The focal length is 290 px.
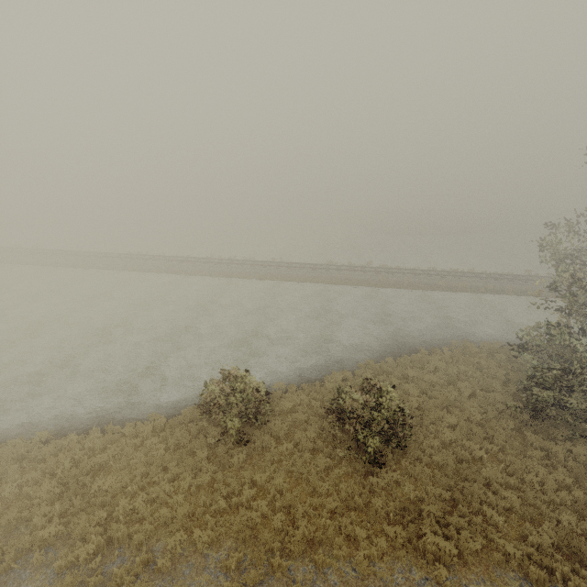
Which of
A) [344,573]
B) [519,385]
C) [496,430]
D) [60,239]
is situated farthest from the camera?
[60,239]

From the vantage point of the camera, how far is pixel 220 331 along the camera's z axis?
70.4ft

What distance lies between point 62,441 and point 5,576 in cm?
454

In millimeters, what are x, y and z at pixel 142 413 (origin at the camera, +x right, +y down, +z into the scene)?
(-7052, 5595, 13719)

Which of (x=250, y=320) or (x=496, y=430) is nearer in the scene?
(x=496, y=430)

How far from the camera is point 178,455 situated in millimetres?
11484

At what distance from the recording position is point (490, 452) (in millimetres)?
12148

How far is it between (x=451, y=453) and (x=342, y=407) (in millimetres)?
4780

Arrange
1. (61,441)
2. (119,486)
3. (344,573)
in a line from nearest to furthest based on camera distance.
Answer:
(344,573) → (119,486) → (61,441)

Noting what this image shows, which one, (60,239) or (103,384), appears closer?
(103,384)

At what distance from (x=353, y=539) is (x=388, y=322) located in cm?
1629

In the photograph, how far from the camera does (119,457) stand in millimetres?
11328

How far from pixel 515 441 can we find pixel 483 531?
499cm

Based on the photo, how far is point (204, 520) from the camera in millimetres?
9438

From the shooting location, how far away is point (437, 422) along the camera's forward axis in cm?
1322

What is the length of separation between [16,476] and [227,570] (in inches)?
325

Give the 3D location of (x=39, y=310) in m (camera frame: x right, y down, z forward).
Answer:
(-20.93, 1.40, 24.22)

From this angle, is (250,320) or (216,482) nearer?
(216,482)

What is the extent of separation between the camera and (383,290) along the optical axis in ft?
99.4

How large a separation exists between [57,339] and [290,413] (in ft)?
56.1

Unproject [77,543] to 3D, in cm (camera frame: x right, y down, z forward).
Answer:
(-624, 722, 848)

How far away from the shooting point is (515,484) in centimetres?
1076

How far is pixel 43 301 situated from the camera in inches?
1025
